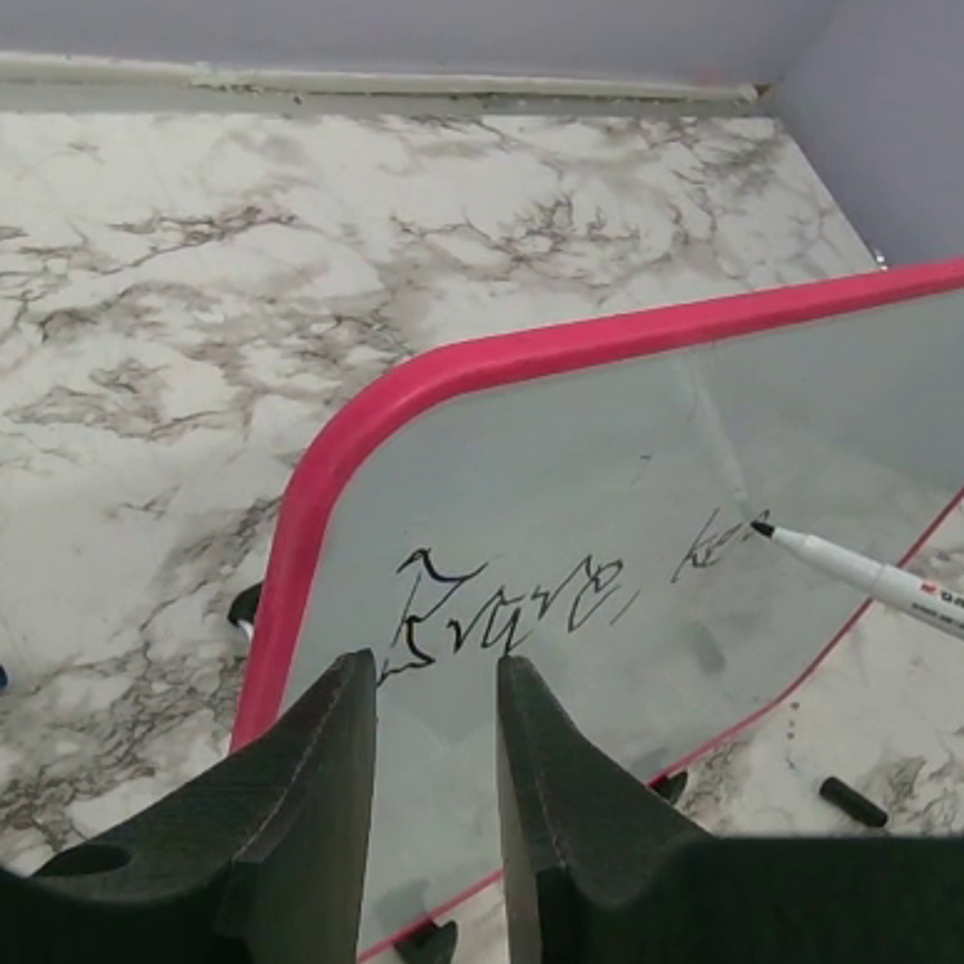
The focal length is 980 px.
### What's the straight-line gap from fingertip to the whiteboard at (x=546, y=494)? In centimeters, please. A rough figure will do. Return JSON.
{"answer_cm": 5}

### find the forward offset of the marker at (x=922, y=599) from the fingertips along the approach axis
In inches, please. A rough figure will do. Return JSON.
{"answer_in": 3}

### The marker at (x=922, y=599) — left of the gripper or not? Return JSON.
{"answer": false}

